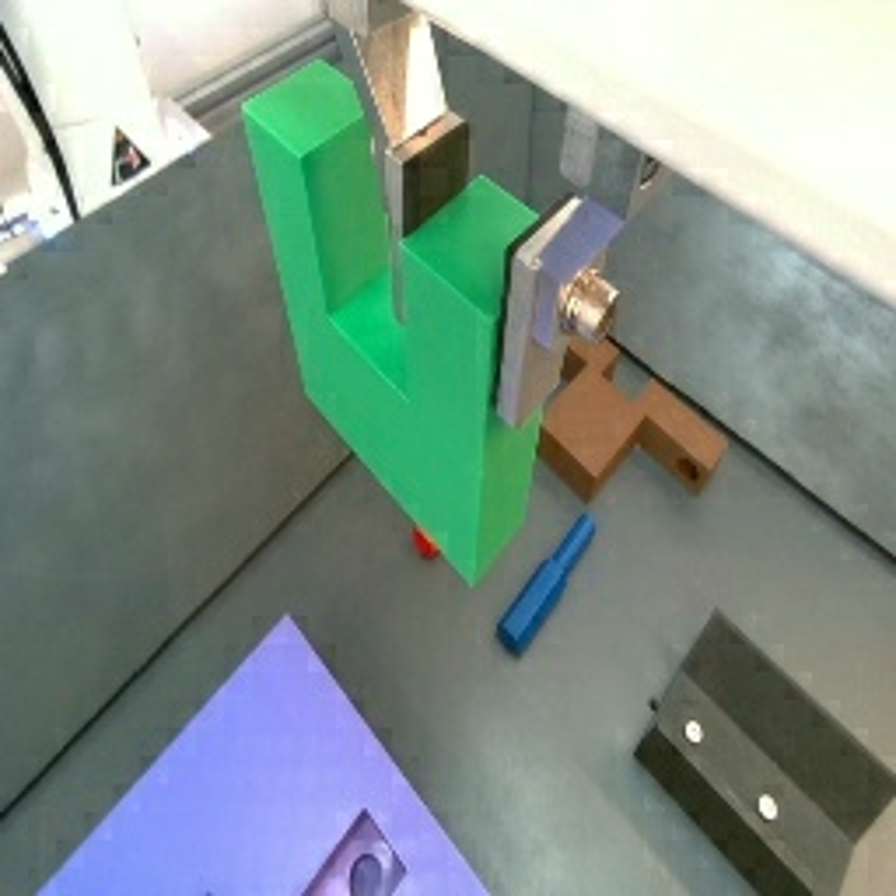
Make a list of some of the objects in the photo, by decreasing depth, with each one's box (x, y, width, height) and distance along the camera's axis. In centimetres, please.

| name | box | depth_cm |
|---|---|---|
| brown plastic block | [539, 368, 105, 132] | 44.5 |
| brown plastic block | [637, 382, 91, 112] | 44.4 |
| red plastic part | [413, 525, 28, 35] | 41.8 |
| blue plastic peg | [497, 514, 98, 140] | 39.3 |
| black angle bracket | [634, 612, 262, 284] | 35.5 |
| purple board | [42, 620, 444, 276] | 30.0 |

